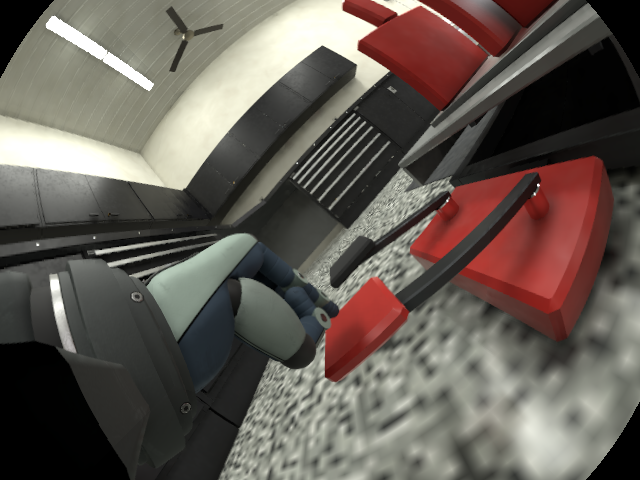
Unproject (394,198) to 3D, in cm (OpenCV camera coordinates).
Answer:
(49.7, -27.7, 136.6)

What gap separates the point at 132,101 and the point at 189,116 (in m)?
1.196

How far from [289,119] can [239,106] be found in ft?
3.858

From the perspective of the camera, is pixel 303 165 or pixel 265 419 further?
pixel 303 165

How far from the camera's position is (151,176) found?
293.6 cm

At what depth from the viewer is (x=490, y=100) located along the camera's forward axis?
0.174 m

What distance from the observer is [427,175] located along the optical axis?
0.561 m

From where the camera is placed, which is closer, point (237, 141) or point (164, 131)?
point (237, 141)

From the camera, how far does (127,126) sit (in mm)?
2399

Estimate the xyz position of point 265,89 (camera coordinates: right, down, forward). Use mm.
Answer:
(-920, -2540, 2952)

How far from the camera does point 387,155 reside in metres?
2.304

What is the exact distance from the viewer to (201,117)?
302.7 cm

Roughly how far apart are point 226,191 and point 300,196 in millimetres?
1066

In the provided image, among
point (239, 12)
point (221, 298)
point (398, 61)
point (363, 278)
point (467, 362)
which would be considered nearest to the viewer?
point (221, 298)

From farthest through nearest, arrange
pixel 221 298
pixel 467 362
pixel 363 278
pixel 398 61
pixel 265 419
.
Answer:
pixel 363 278 → pixel 265 419 → pixel 398 61 → pixel 467 362 → pixel 221 298

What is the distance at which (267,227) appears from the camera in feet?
10.313

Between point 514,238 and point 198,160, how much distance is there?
12.954ft

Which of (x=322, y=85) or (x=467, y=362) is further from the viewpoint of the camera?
(x=322, y=85)

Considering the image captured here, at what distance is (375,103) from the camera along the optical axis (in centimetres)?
224.4

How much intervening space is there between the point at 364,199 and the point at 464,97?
2.142m

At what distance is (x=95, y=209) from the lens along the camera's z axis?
99.6 cm

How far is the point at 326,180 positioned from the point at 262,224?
46.62 inches

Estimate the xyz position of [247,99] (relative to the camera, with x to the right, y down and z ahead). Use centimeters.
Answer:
(-122.7, -237.8, 297.7)
